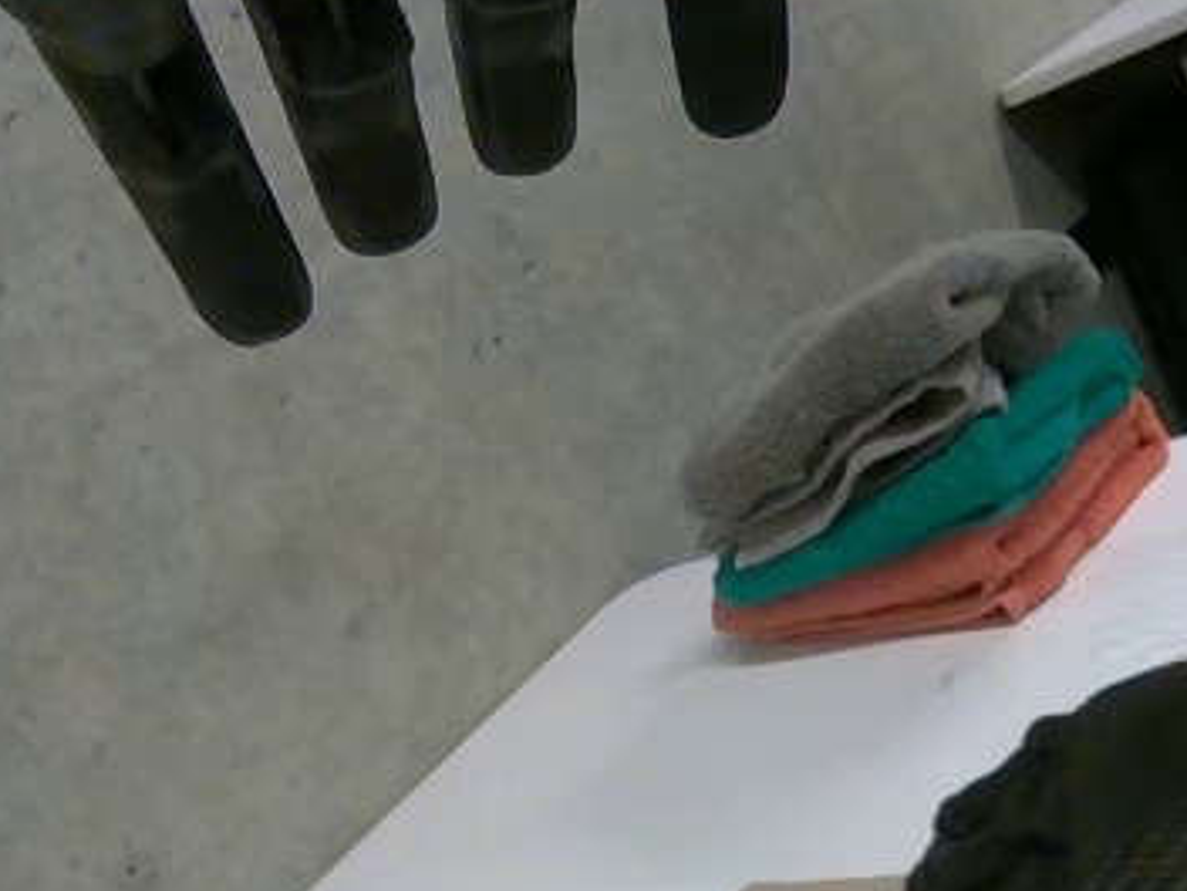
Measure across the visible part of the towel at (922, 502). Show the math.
True size ≈ 24.0 cm
Edges: (764, 602), (1138, 367)
Size in pixels = √((1138 - 764)² + (602 - 367)²) = 442 px
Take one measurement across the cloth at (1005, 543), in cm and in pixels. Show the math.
True size ≈ 22.4 cm
Edges: (800, 644), (1161, 467)
Size in pixels = √((1161 - 800)² + (644 - 467)²) = 402 px
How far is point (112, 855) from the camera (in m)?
0.700
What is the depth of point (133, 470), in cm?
74.0
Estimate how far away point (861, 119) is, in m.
1.427
